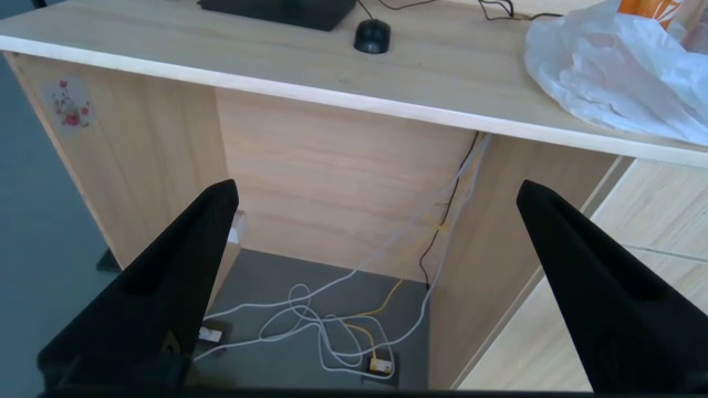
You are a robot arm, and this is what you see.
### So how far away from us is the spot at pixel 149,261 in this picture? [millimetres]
85

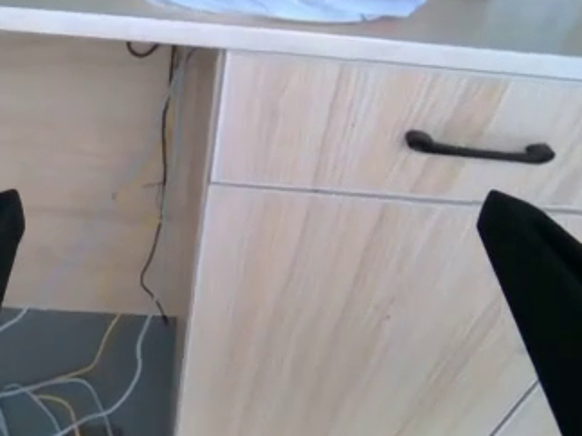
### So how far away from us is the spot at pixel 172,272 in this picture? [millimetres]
1262

